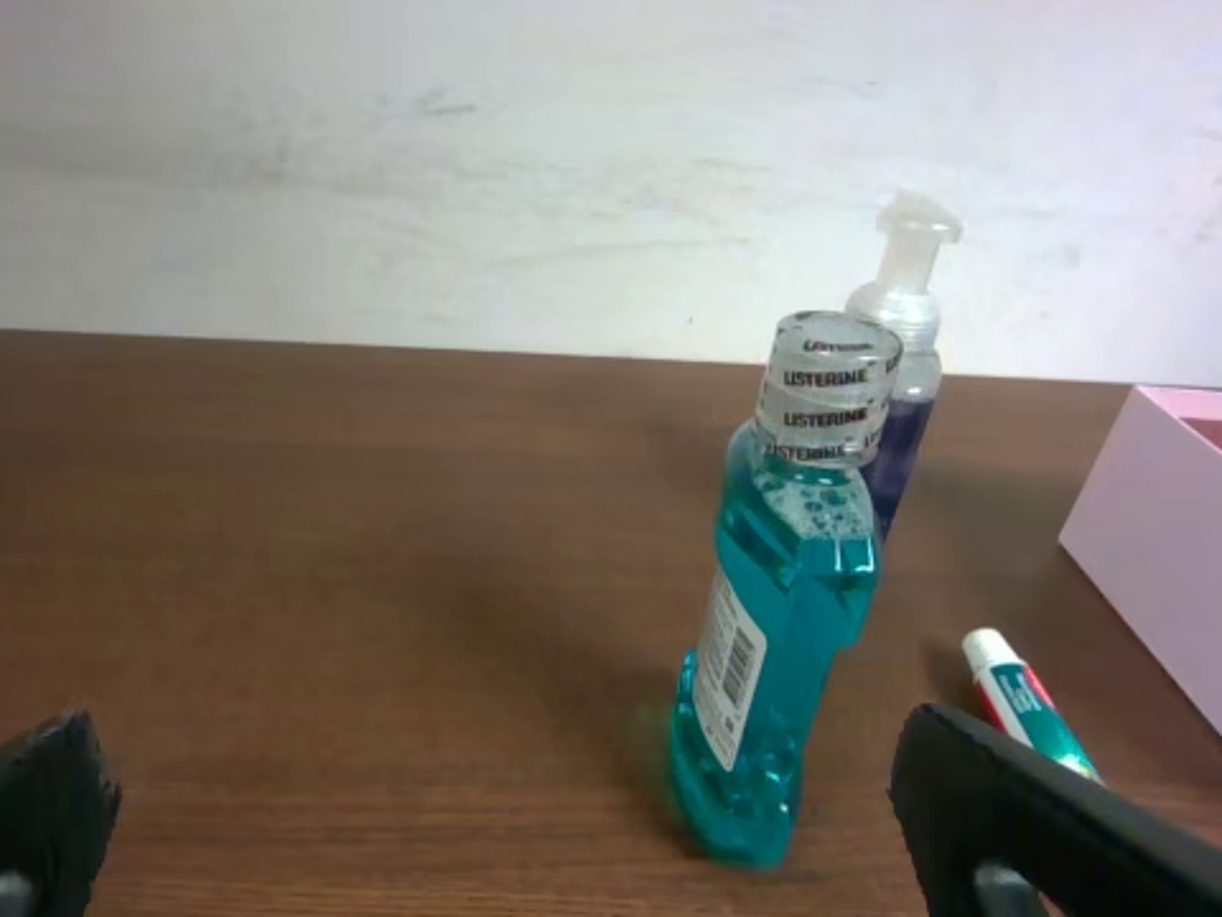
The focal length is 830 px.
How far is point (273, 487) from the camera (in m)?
0.448
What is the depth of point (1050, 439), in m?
0.548
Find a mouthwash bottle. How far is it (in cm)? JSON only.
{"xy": [800, 556], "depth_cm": 20.3}
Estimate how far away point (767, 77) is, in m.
0.534
